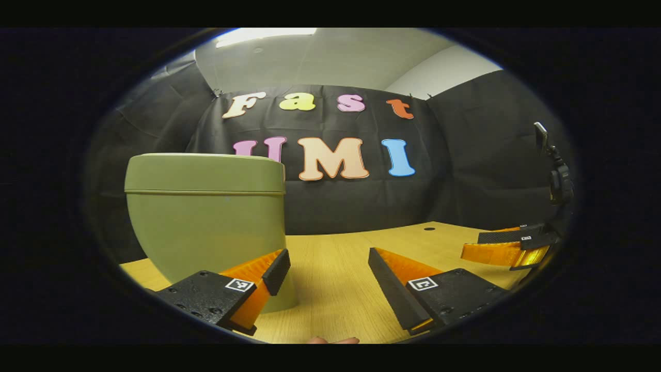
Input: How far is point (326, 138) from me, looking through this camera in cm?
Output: 84.1
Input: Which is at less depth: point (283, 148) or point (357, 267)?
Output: point (357, 267)
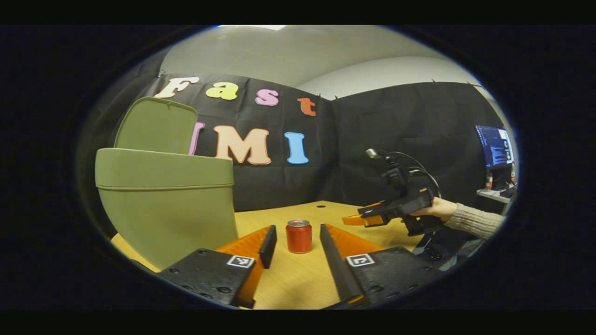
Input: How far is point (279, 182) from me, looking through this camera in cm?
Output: 92.5
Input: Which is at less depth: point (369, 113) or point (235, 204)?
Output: point (235, 204)
